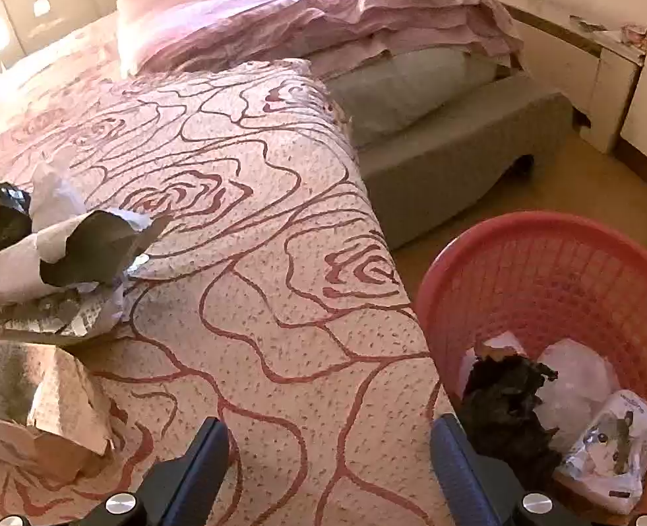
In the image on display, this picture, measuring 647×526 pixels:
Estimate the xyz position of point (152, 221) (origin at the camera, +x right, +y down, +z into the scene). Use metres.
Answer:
(-0.064, -0.017, 0.144)

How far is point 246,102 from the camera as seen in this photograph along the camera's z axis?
274mm

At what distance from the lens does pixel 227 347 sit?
0.145m

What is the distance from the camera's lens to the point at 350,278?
15.9 centimetres

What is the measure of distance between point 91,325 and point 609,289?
299 mm

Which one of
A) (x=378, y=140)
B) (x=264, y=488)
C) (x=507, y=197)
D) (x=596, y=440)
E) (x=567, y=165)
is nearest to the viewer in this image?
(x=264, y=488)

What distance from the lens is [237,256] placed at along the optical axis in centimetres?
17.4

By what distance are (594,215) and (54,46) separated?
242.9cm

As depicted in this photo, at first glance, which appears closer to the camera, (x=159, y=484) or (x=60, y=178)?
(x=159, y=484)

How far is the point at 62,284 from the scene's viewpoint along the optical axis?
0.130m

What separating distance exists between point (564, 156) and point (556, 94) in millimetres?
369

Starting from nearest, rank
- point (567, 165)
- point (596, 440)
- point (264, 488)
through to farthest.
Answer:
point (264, 488), point (596, 440), point (567, 165)

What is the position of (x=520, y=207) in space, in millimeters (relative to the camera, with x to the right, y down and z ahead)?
(532, -166, 1012)

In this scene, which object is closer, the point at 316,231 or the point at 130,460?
the point at 130,460

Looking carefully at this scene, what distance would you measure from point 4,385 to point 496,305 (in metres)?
0.269

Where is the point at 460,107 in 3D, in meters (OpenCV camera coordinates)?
(0.308, -0.367, 0.851)

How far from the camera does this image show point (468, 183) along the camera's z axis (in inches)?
36.15

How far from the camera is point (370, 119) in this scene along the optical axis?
2.514 feet

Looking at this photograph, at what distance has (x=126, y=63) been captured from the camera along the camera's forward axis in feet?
1.992

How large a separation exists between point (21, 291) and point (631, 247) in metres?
0.341

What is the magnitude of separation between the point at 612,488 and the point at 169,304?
0.246 meters

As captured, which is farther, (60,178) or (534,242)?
(534,242)

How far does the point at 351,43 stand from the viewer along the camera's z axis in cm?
68.9
